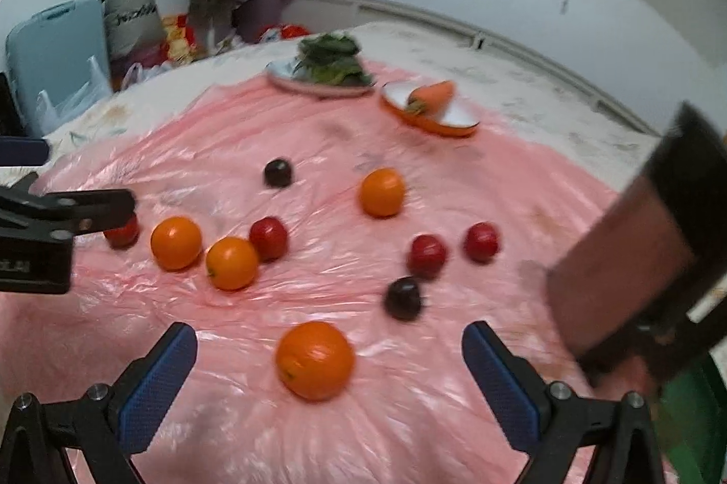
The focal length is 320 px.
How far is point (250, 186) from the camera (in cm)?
28.3
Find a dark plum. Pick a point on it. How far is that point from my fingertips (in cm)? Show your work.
Where the fingertips would meet: pixel (333, 318), depth ≈ 12.9 cm
Dark plum: pixel (403, 297), depth ≈ 20.0 cm
Forward = object depth − fingertip depth = 20.0 − 12.9 = 7.1 cm
Right of the fingertips ≈ 4.6 cm
Down from the fingertips ≈ 0.7 cm
Total distance = √(forward² + right² + down²) = √(7.1² + 4.6² + 0.7²) = 8.5 cm
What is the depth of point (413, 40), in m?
0.931
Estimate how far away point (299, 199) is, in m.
0.280
